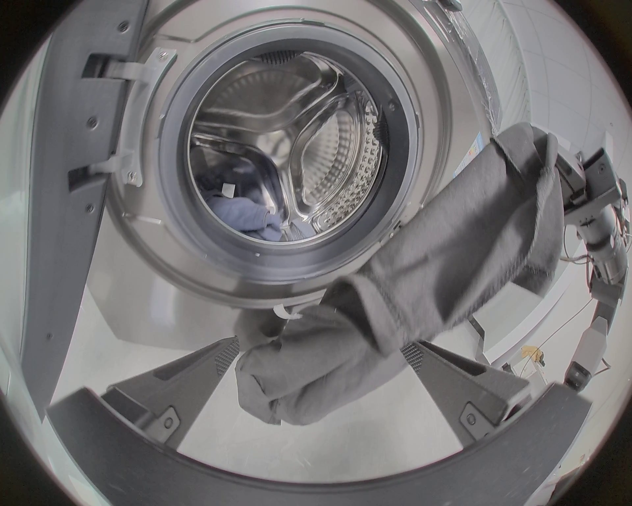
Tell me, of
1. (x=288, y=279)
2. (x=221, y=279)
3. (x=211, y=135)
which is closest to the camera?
(x=221, y=279)

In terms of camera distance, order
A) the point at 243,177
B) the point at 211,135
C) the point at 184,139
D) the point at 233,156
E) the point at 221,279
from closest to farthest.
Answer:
the point at 184,139
the point at 221,279
the point at 211,135
the point at 233,156
the point at 243,177

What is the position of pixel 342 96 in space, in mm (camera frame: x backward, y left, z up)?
(-349, -70, 414)

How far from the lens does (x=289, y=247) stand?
12.73 inches

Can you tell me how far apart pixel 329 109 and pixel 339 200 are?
0.271 m

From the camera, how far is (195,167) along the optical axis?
0.365 metres

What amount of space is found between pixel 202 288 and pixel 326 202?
0.453 meters

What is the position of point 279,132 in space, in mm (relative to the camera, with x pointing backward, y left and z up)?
(-362, 90, 294)

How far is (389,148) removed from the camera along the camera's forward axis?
0.762ft

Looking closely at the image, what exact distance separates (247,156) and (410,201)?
1.293 feet

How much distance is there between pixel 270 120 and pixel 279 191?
19.7 centimetres

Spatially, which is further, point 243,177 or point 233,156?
point 243,177

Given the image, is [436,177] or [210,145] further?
[210,145]

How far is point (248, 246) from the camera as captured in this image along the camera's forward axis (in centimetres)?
28.1

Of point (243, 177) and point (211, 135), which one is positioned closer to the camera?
point (211, 135)

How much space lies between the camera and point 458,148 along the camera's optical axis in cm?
21.2

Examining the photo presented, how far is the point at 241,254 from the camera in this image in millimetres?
243

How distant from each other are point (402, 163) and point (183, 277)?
0.355 meters

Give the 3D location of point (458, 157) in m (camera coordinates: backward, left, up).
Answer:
(-0.224, -0.256, 0.171)

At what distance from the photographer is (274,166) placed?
0.413 m

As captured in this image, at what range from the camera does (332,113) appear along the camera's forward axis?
1.270ft

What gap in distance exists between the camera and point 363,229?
294 millimetres

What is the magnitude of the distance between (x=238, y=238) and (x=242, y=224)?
3.9cm
